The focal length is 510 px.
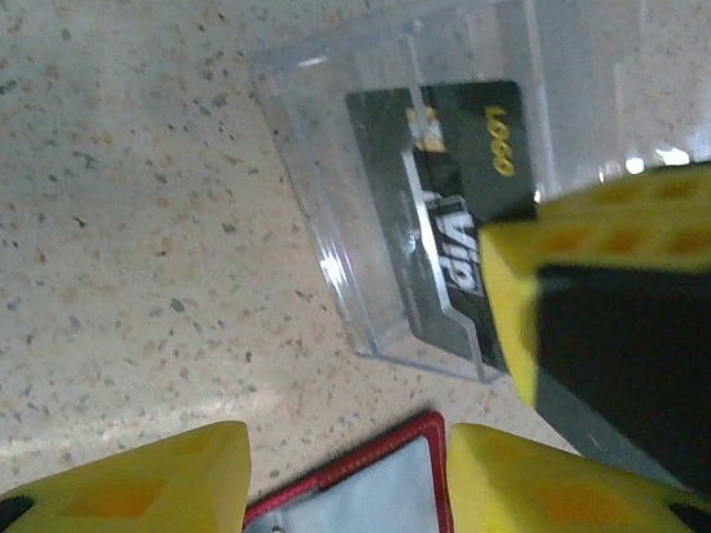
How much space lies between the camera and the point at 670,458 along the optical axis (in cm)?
8.2

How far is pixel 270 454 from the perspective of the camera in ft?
0.572

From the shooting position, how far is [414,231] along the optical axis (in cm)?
14.7

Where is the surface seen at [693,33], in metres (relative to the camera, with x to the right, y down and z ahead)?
(0.156, -0.108, 0.235)

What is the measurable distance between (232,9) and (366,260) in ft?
0.282

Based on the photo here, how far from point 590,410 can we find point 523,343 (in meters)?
0.016

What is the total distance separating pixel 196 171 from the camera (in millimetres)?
136

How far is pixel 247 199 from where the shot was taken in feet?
0.477

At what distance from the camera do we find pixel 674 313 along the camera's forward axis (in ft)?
0.228

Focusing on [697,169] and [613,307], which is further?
[697,169]

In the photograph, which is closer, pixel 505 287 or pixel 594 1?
pixel 505 287

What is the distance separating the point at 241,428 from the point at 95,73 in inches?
3.57

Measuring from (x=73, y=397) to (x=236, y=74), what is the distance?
0.098 metres

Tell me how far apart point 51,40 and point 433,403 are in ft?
0.588

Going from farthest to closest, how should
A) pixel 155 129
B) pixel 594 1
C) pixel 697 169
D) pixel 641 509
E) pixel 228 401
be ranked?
pixel 594 1 > pixel 228 401 > pixel 155 129 > pixel 697 169 > pixel 641 509

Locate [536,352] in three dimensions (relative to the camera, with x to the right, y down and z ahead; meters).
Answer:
(0.034, 0.016, 0.097)

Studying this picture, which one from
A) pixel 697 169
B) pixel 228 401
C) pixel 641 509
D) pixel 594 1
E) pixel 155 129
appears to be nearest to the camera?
pixel 641 509

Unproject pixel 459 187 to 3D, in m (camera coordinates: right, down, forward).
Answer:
(0.025, -0.019, 0.124)

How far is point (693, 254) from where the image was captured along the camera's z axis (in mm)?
77

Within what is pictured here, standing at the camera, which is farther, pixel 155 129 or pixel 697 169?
pixel 155 129

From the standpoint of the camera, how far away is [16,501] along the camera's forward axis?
6.1 cm

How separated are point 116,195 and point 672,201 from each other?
125 mm

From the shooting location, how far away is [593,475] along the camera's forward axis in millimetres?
70
